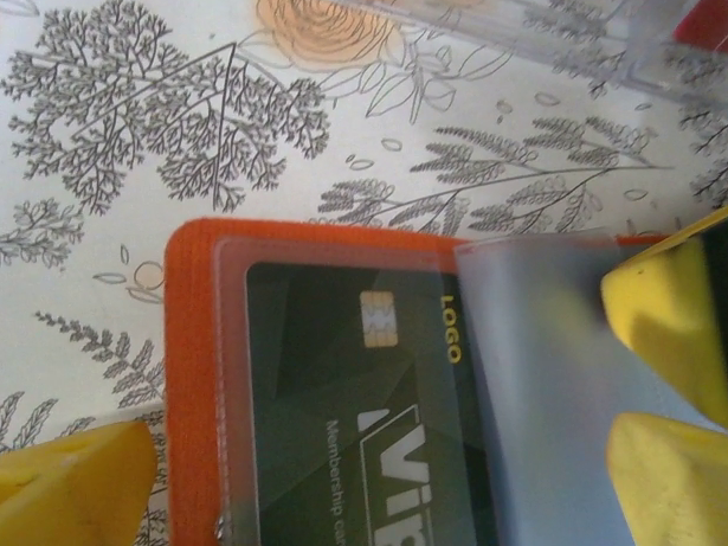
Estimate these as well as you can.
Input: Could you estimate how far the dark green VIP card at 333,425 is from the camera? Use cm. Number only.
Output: 9.9
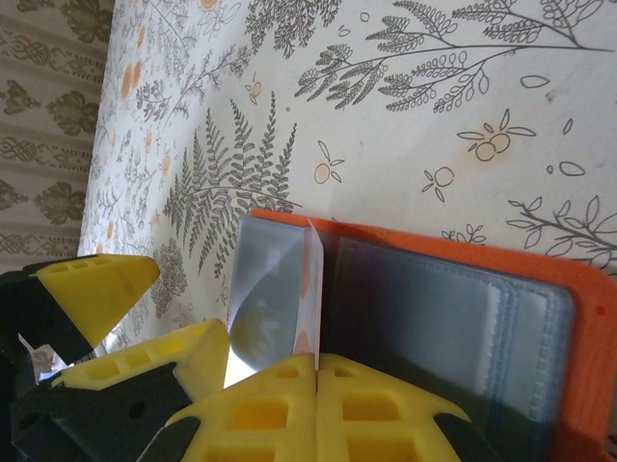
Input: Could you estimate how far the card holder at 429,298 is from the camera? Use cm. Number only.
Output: 9.4
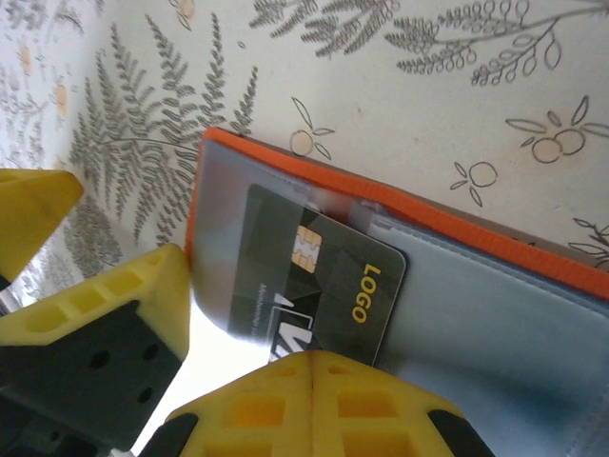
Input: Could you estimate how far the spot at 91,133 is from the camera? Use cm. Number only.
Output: 19.7
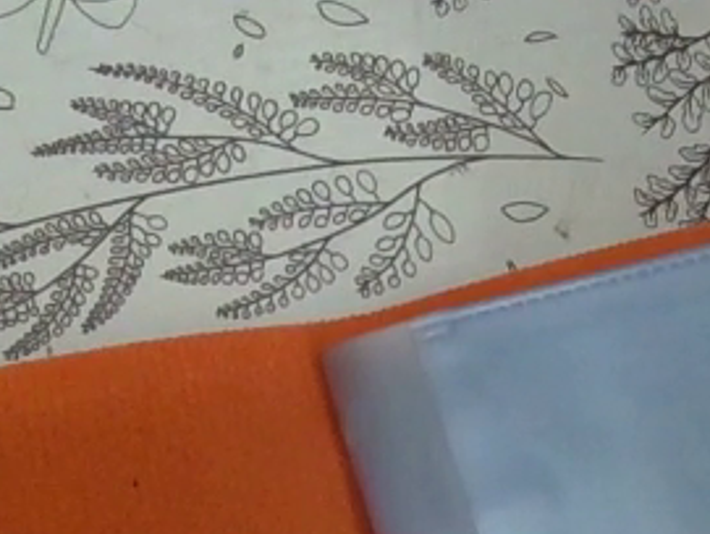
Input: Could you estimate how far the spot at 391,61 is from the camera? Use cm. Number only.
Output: 14.5
